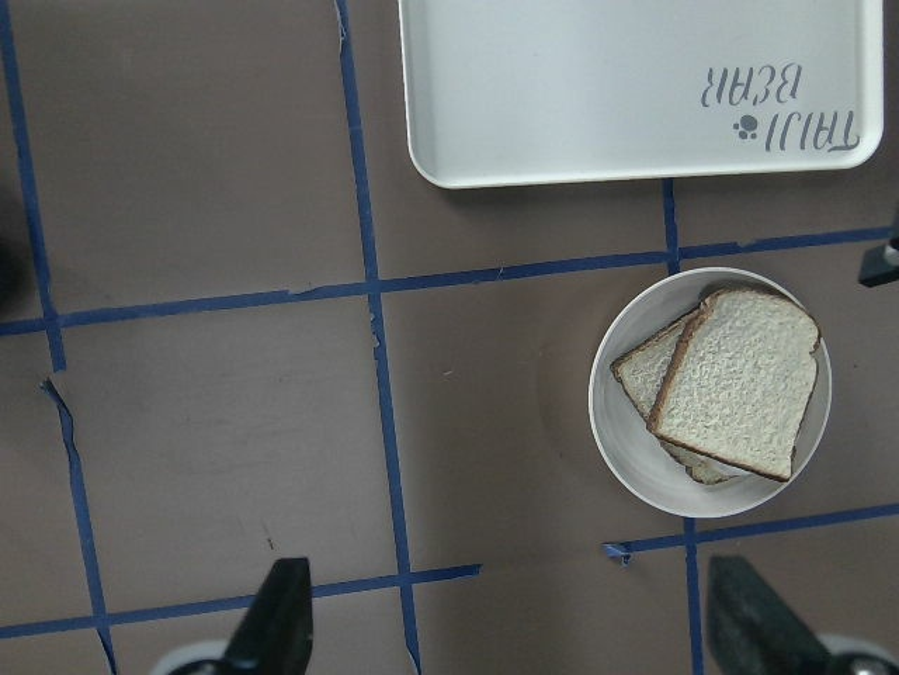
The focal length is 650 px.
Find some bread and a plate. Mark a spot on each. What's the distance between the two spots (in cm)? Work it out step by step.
Bread: at (735, 393), depth ≈ 50.5 cm
Plate: at (635, 457), depth ≈ 53.1 cm
Offset across the image ≈ 8.9 cm
Depth offset = 53.1 - 50.5 = 2.6 cm
Straight-line distance = sqrt(offset across the image^2 + depth offset^2) = sqrt(8.9^2 + 2.6^2) = 9.3 cm
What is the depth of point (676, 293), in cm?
51.2
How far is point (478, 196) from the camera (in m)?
0.508
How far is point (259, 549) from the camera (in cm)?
52.0
